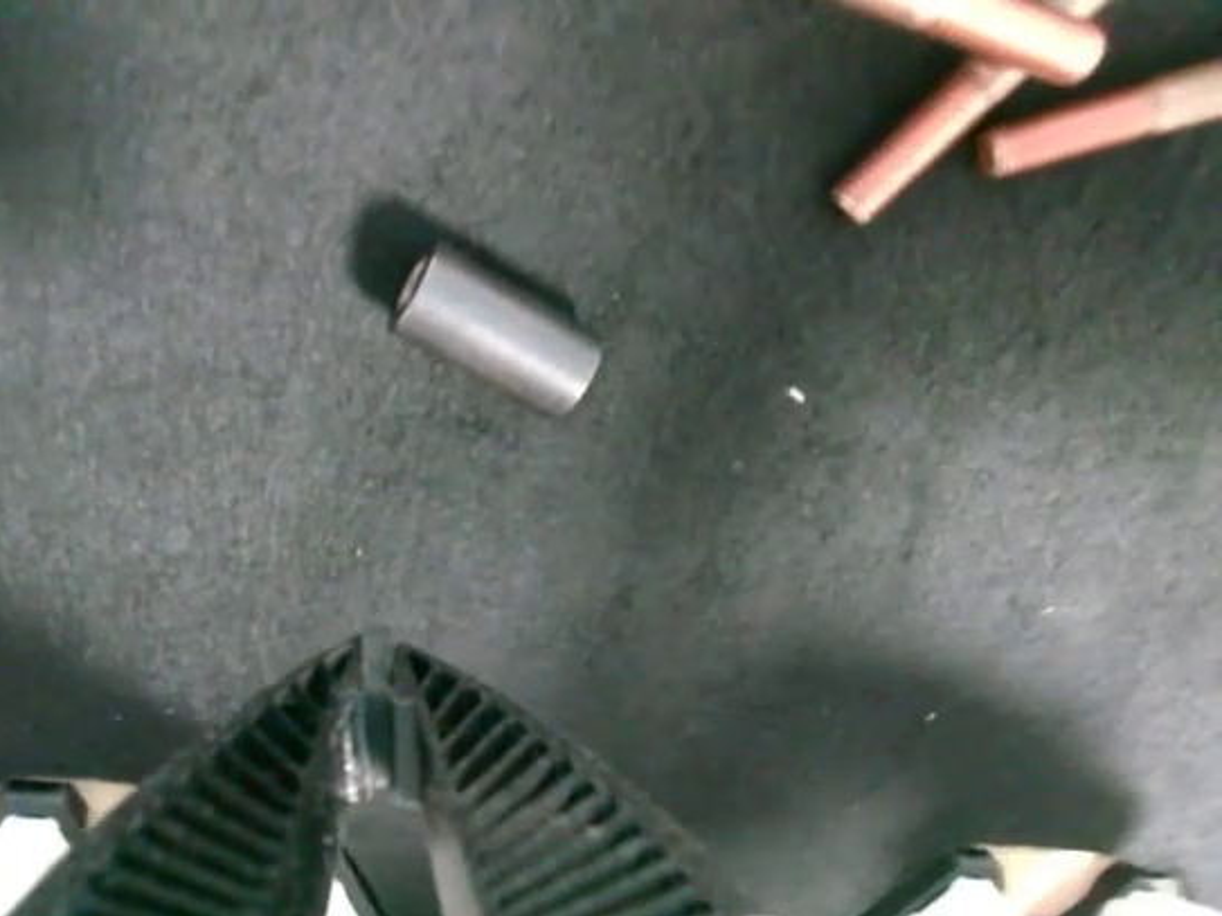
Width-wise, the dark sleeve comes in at 1.9 centimetres.
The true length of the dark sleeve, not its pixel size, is 3.6 centimetres.
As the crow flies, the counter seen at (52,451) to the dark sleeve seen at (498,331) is 8.6 centimetres.
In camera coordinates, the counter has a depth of 19.0 centimetres.
